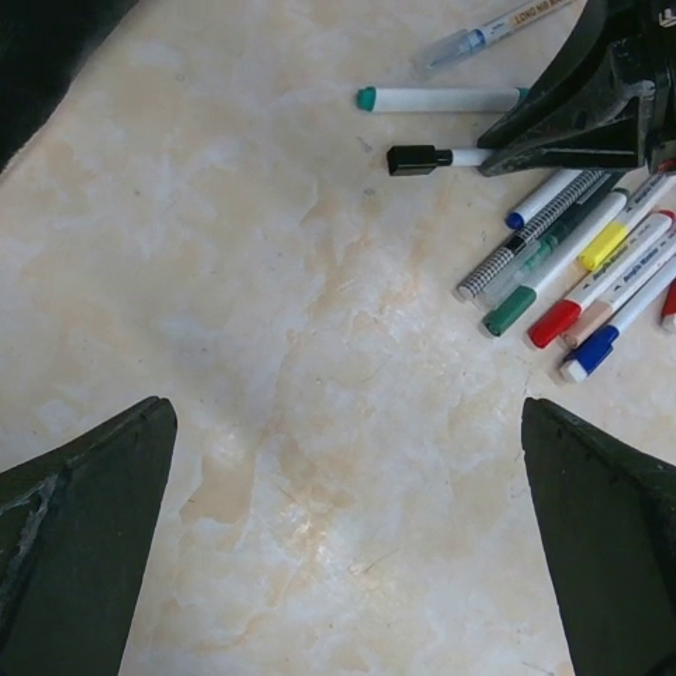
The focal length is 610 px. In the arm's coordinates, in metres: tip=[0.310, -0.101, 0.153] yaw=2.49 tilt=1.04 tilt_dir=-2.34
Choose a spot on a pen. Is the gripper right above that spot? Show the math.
Pen: at (582, 362)
Going straight down, the gripper lands at: (281, 424)
Error right in the image ≈ 0.160 m
Error up in the image ≈ 0.034 m
Image right, in the arm's axes = (cos(yaw), sin(yaw)) = (cos(2.49), sin(2.49)) = (-0.795, 0.606)
Image up, in the arm's axes = (-sin(yaw), cos(yaw)) = (-0.606, -0.795)
Move = error right × image right + error up × image up = 0.160 × (-0.795, 0.606) + 0.034 × (-0.606, -0.795) = (-0.148, 0.070) m
New position = tip + move = (0.310, -0.101) + (-0.148, 0.070) = (0.162, -0.031) m
Distance to move = √((-0.148)² + 0.070²) = 0.164 m
Lined up (within 0.02 m)? 0.164 ≥ 0.02, so no
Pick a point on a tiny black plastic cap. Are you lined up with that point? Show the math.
Tiny black plastic cap: at (416, 161)
Going straight down, the gripper lands at: (281, 424)
Error right in the image ≈ 0.065 m
Error up in the image ≈ 0.135 m
Image right, in the arm's axes = (cos(yaw), sin(yaw)) = (cos(2.49), sin(2.49)) = (-0.795, 0.606)
Image up, in the arm's axes = (-sin(yaw), cos(yaw)) = (-0.606, -0.795)
Move = error right × image right + error up × image up = 0.065 × (-0.795, 0.606) + 0.135 × (-0.606, -0.795) = (-0.133, -0.068) m
New position = tip + move = (0.310, -0.101) + (-0.133, -0.068) = (0.177, -0.169) m
Distance to move = √((-0.133)² + (-0.068)²) = 0.149 m
Lined up (within 0.02 m)? 0.149 ≥ 0.02, so no
